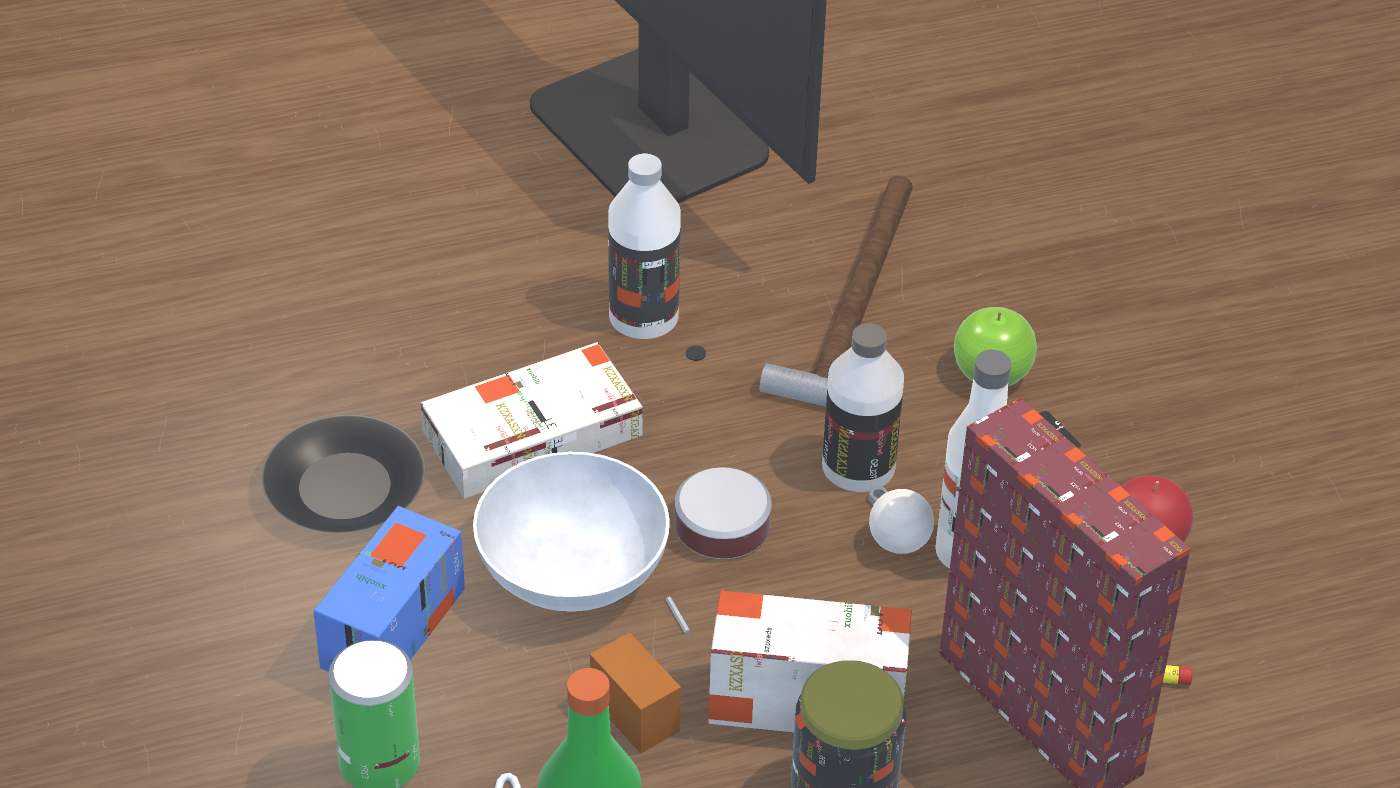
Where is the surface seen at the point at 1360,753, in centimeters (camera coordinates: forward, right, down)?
(240.2, 54.7, 29.8)

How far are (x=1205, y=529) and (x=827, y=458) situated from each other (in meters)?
0.34

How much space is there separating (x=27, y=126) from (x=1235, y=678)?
1335mm

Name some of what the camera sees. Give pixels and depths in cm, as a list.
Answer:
- jar (848,728): 226.6 cm

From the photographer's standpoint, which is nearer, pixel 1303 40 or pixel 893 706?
pixel 893 706

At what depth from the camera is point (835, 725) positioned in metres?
2.27

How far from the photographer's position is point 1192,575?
253.7cm

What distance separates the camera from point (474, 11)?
10.113 ft

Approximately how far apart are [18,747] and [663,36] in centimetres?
93.9

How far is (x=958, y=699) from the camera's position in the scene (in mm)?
2434

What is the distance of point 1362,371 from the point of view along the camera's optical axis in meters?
2.72

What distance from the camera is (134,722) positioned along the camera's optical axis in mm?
2401

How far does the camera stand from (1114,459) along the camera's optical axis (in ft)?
8.64

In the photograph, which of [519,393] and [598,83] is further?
[598,83]

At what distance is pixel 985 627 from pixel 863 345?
10.94 inches

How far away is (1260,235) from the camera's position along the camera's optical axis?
2.85m

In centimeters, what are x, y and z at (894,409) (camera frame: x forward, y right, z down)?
(254.1, 17.1, 1.4)

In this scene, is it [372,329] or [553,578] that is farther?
[372,329]
